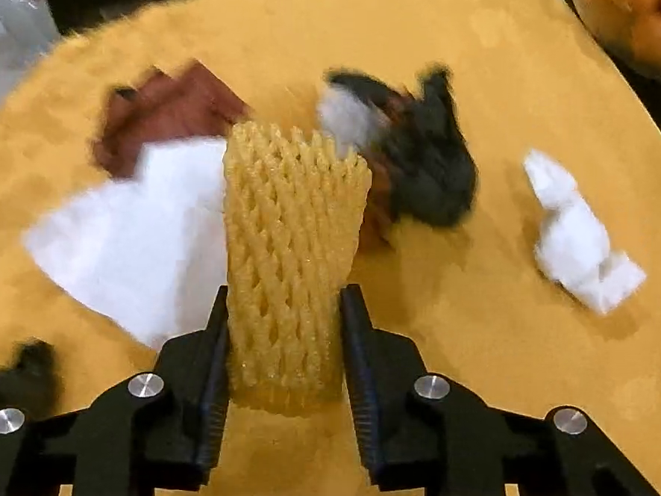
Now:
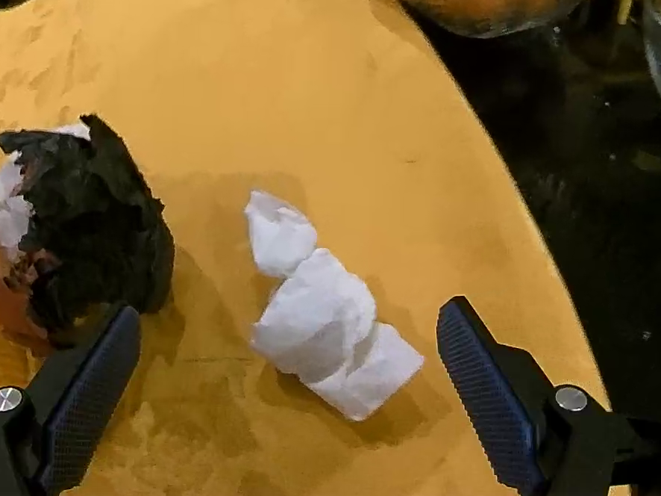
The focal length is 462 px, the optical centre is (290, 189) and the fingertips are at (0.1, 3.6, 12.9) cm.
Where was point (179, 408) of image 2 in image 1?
[472, 299]
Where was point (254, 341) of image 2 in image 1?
[537, 248]
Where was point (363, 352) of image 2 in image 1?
[606, 268]
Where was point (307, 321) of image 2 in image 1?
[570, 242]
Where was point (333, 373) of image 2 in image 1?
[587, 280]
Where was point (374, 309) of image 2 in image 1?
[608, 246]
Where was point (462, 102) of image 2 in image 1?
[654, 125]
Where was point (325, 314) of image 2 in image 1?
[581, 240]
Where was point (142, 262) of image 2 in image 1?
[460, 185]
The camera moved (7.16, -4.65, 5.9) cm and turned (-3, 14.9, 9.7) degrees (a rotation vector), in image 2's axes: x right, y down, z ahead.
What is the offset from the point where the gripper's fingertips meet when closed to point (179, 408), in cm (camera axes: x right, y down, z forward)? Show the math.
Match in image 1: (472, 299)
Lens distortion: too large to triangulate
Estimated depth ≈ 14.1 cm
Right of the camera ≈ -3.8 cm
Down from the camera ≈ 7.5 cm
From the fingertips = (right, down, depth) − fingertips = (-3.8, 7.5, 14.1) − (0.1, 3.6, 12.9) = (-3.9, 3.9, 1.2) cm
Would closing now pinch that exact spot? no
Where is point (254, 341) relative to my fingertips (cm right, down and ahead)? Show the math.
Match in image 1: (537, 248)
Lens distortion: noticeable, but triangulation still works here
With the camera's turn undone = (537, 248) rotated by (3, -14.9, -9.7) degrees = (402, 190)
Parallax in y = 190 − 341 = -151 px
Pixels from centre = 190 − 189 = 1 px
Depth = (focal length × move down − pixels from centre × move ahead) ÷ parallax = (462 × (-4.65) − 1 × 5.9) ÷ (-151) = (-2148.3 − 5.9) ÷ (-151) = -2154.2 ÷ (-151) = 14.3 cm
Right of the camera ≈ -1.2 cm
Down from the camera ≈ 4.9 cm
From the fingertips = (right, down, depth) − fingertips = (-1.2, 4.9, 14.3) − (0.1, 3.6, 12.9) = (-1.3, 1.3, 1.4) cm
Would closing now pinch that exact spot? maybe
